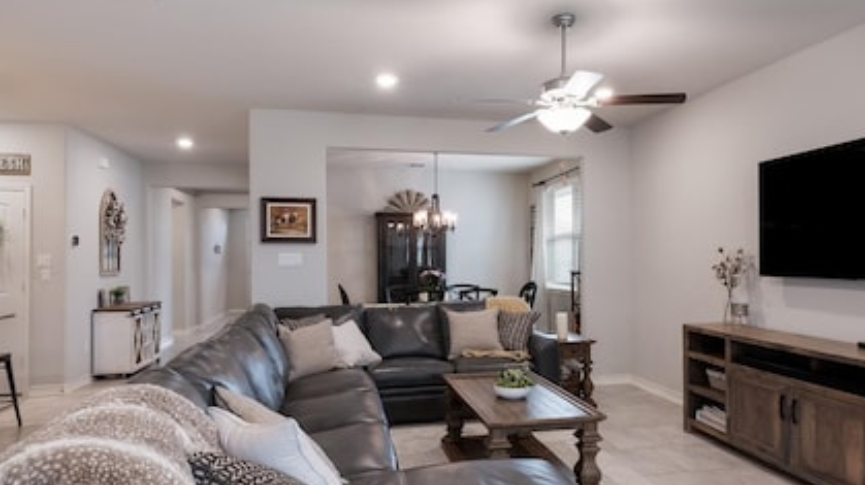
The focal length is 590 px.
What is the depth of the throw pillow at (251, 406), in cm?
211.0
